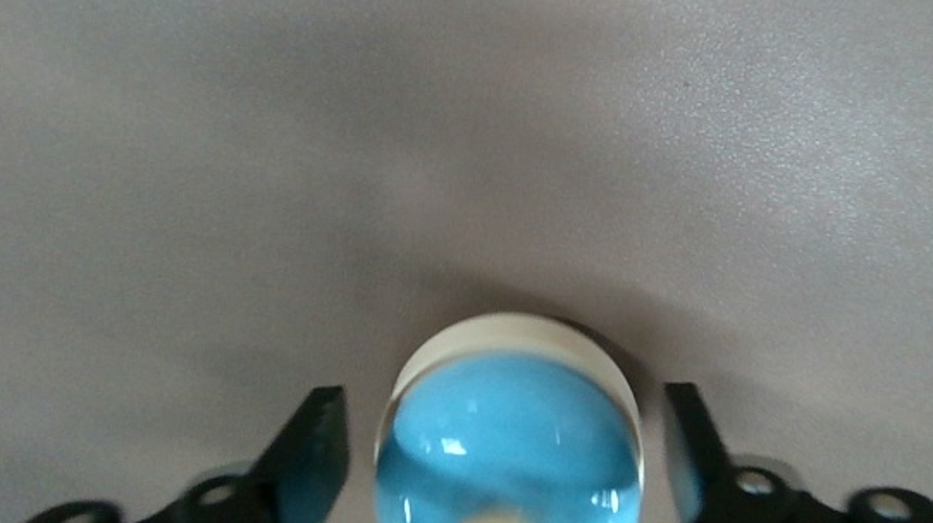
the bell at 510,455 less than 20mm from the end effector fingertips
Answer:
No.
